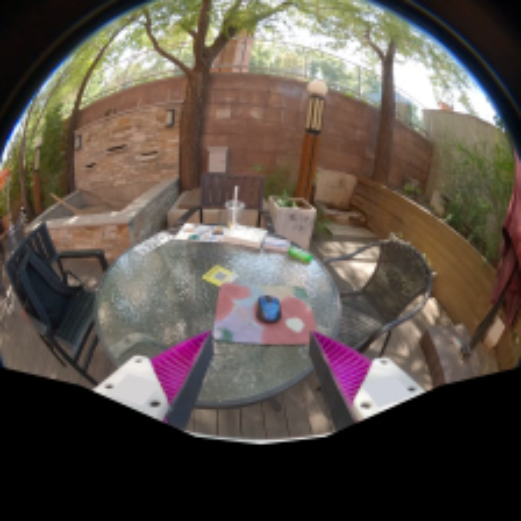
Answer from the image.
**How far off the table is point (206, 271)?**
0.000 metres

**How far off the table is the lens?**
0.398 metres

